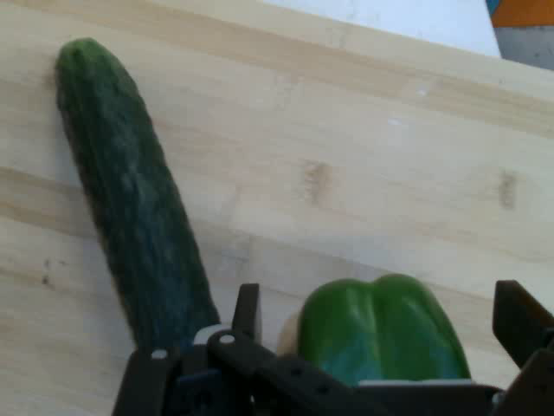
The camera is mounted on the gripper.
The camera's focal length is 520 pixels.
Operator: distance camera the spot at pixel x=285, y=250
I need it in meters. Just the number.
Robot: 0.256
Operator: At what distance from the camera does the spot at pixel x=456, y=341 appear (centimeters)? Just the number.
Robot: 19.2
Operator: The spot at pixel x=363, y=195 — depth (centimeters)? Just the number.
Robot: 26.8
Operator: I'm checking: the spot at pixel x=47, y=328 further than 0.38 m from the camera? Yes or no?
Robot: no
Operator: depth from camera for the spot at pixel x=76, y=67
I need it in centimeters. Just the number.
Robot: 25.0
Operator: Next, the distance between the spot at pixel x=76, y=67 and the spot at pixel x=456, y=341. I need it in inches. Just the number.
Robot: 8.1
